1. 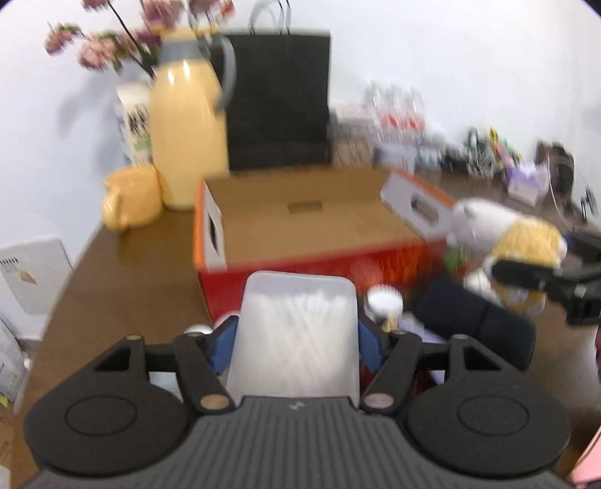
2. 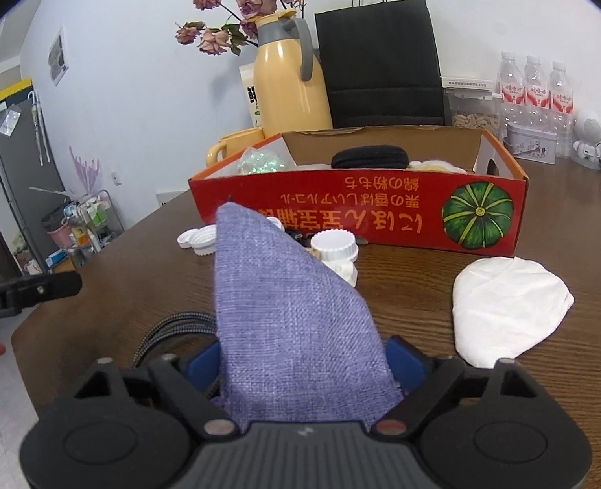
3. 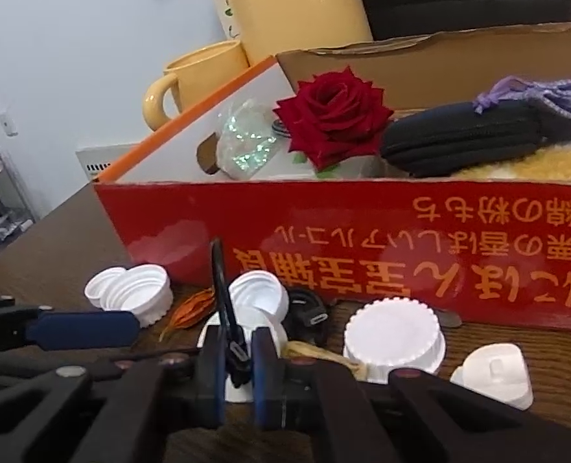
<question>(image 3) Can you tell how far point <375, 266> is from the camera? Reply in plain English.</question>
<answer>19.5 cm, roughly.</answer>
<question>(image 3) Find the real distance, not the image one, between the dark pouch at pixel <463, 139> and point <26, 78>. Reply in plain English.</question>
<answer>Straight line: 137.8 cm.</answer>
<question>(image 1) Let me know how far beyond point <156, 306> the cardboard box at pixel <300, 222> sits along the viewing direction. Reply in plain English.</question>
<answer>I'd say 15.3 cm.</answer>
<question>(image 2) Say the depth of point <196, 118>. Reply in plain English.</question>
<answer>Close to 95.0 cm.</answer>
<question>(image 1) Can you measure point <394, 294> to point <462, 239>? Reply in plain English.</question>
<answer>That's roughly 8.9 cm.</answer>
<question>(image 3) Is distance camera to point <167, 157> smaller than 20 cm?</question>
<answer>No.</answer>
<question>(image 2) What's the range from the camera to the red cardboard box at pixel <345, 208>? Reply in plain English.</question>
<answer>It's roughly 24.8 cm from the lens.</answer>
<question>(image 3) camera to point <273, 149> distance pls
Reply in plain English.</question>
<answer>Depth: 29.9 cm.</answer>
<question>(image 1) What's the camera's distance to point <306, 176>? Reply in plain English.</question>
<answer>Close to 43.7 cm.</answer>
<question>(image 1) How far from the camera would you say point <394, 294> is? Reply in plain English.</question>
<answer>The camera is 27.4 cm from point <394, 294>.</answer>
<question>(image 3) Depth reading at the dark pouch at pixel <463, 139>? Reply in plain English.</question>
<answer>Depth: 18.5 cm.</answer>
